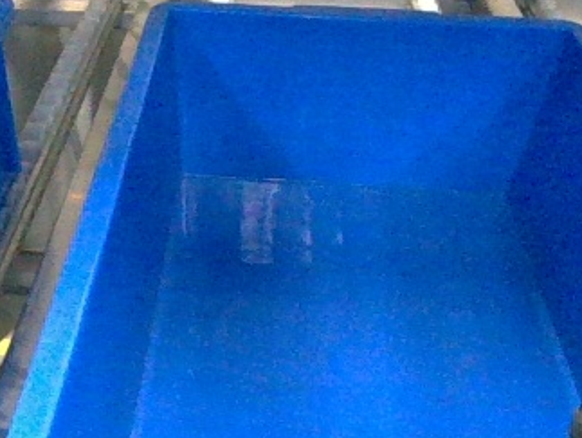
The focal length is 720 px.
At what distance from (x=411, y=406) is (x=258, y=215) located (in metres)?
0.241

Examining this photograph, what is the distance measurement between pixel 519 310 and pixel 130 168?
0.340m

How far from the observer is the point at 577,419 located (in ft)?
0.341

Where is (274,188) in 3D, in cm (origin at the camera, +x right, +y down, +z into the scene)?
(-1.8, -3.0, 71.9)

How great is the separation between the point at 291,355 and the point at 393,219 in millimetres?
204

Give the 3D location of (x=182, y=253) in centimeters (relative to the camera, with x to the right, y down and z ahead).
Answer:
(-9.6, 3.0, 63.1)

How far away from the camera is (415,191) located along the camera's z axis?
73.4 centimetres

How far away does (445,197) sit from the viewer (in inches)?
28.86

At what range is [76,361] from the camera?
0.327m

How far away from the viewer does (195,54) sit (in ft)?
2.162

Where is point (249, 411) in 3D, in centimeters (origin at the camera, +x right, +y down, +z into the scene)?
(-2.9, 13.5, 50.0)

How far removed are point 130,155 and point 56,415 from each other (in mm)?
229

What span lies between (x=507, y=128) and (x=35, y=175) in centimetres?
43.1

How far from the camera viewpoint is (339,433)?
495mm

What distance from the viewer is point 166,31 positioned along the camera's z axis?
62.2 centimetres

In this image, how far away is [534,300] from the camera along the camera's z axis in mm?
623

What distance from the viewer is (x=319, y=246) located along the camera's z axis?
2.143 ft
